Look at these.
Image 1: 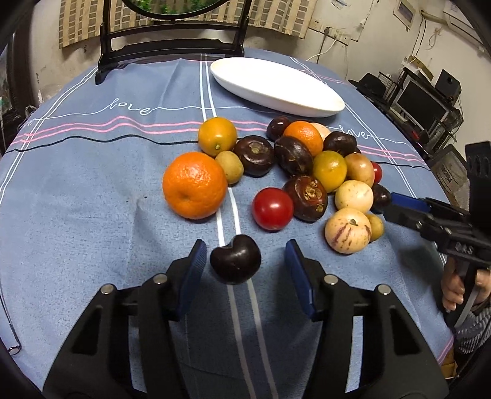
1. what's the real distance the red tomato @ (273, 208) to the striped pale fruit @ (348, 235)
6.2 cm
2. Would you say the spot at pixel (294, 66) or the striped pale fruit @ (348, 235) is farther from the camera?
the spot at pixel (294, 66)
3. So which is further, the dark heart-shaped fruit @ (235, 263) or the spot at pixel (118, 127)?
the spot at pixel (118, 127)
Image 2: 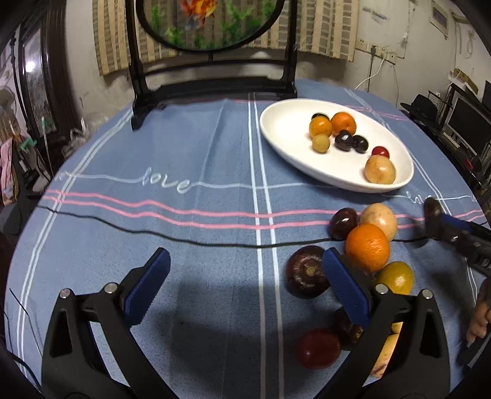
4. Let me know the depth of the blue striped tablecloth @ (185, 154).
25.2 cm
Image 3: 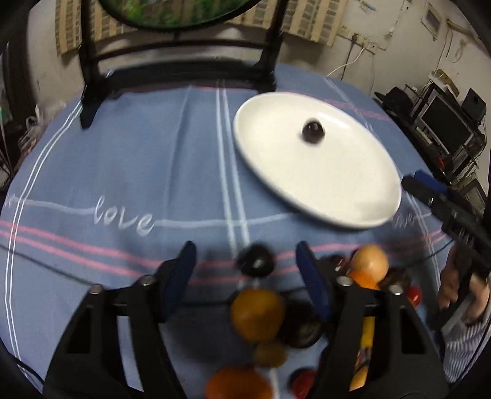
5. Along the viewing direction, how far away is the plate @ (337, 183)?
22.5 cm
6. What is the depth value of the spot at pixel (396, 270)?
15.1 cm
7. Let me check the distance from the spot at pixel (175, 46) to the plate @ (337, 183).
33.6 cm
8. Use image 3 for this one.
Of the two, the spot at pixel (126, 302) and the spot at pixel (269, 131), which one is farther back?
the spot at pixel (269, 131)
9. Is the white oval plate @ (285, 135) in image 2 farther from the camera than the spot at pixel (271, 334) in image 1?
yes
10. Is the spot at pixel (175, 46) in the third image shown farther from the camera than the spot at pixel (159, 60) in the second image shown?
no
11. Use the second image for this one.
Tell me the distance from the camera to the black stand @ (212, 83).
35.4 cm
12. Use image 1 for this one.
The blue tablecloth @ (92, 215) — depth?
11.3 cm
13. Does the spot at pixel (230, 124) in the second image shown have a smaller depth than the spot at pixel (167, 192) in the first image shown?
no
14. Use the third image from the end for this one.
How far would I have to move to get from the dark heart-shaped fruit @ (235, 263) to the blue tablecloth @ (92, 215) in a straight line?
11.8 cm
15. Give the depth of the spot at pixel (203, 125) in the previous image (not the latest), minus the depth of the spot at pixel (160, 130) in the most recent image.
7.9 cm
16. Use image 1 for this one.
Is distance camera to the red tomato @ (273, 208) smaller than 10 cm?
no
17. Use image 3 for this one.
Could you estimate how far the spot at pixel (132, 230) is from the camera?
14.8 cm
